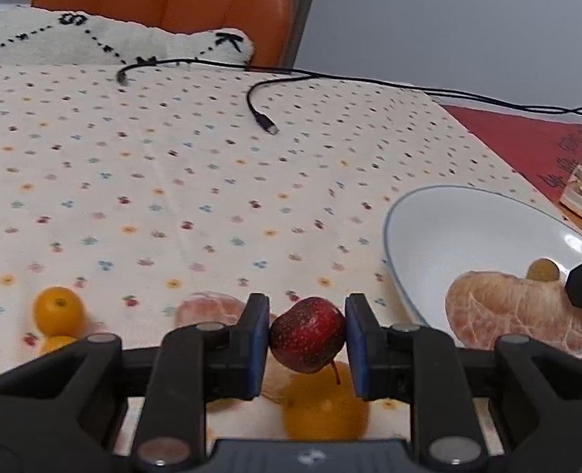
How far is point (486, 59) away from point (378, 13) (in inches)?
18.65

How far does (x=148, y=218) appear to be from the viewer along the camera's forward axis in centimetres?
29.7

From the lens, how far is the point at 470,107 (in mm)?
681

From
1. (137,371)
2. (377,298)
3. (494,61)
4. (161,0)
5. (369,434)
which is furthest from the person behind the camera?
(494,61)

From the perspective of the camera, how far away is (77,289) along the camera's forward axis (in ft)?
0.780

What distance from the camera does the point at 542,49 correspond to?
0.948m

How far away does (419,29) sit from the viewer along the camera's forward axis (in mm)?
1279

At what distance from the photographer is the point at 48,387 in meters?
0.085

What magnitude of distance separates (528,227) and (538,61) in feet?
2.652

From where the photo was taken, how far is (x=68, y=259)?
0.251 meters

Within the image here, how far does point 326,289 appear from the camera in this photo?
0.950ft

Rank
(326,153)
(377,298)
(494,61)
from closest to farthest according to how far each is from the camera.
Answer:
1. (377,298)
2. (326,153)
3. (494,61)

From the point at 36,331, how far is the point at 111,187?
5.06 inches

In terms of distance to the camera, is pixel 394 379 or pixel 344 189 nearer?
pixel 394 379

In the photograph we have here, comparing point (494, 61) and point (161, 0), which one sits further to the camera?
point (494, 61)

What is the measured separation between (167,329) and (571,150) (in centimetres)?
67.2

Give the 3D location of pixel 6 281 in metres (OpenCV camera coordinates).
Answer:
(-0.146, 0.026, 0.226)

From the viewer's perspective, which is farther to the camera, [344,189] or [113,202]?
[344,189]

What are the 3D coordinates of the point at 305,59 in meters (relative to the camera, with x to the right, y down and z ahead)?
(0.051, -0.676, 1.825)

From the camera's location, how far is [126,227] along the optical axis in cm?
28.6

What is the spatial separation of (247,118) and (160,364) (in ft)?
1.258

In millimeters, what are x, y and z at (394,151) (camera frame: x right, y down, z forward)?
(101, -82, 472)

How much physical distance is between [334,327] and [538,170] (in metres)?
0.506
